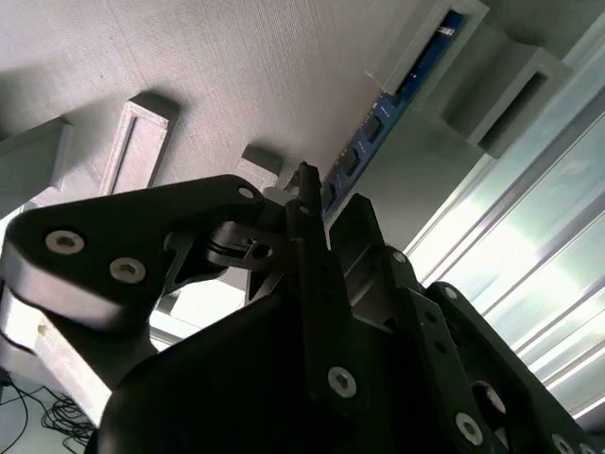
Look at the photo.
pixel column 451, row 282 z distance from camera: 20.1 cm
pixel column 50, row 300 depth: 6.2 cm
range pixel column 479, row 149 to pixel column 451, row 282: 7.7 cm
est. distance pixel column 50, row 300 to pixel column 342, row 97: 12.1 cm
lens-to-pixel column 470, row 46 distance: 13.7 cm
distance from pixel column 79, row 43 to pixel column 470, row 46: 14.6 cm
